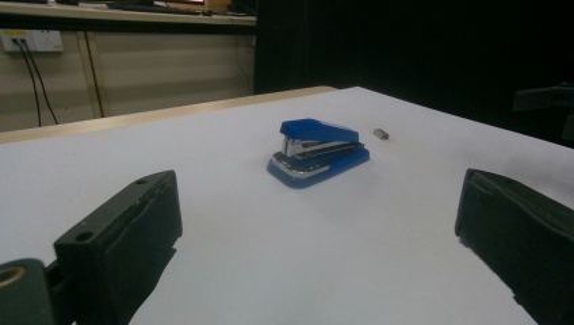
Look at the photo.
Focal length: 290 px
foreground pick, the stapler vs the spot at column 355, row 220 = spot at column 355, row 220
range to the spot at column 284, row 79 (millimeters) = 1450
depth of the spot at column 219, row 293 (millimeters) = 188
